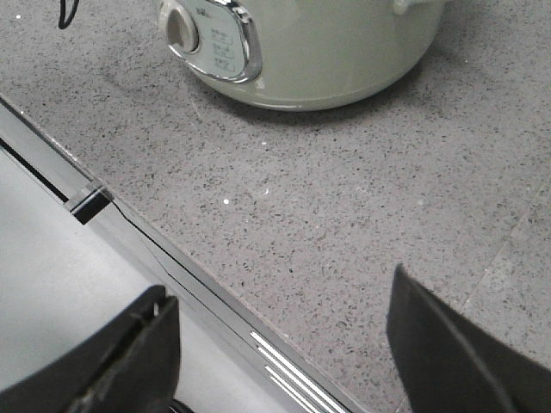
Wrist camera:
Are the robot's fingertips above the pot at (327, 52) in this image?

no

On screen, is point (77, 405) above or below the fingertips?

below

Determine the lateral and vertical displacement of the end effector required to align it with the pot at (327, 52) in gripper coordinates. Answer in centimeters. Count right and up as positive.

(+3.3, +6.1)

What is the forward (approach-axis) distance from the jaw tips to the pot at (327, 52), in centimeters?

21.2

